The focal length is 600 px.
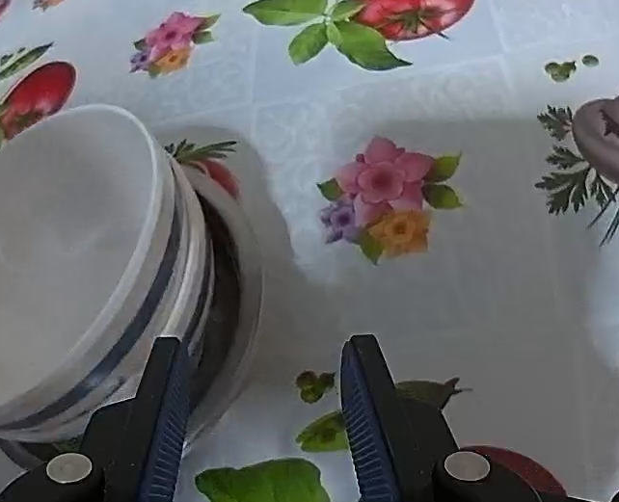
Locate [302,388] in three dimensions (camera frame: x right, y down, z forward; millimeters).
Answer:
(-2, 50, 209)

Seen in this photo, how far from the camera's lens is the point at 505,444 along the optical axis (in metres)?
0.18

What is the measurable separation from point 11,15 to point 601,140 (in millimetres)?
457

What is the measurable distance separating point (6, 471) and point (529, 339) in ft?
0.73

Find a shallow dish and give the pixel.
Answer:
(246, 307)

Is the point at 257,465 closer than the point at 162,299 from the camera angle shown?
No

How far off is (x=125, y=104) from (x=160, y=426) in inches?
10.35

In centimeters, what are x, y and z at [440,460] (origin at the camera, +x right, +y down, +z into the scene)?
(2.0, 3.1, 8.3)

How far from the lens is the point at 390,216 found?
23.0cm

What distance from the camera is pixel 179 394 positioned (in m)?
0.11

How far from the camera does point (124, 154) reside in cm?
16.9

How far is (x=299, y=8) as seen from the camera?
0.31 meters

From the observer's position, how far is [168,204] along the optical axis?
0.498 feet

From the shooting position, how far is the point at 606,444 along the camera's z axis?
0.17 meters

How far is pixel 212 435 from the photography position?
0.21 meters

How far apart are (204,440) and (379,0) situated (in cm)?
23.0

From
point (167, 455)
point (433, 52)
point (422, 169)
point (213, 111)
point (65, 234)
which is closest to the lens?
point (167, 455)

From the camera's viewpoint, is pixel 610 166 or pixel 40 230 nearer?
pixel 40 230
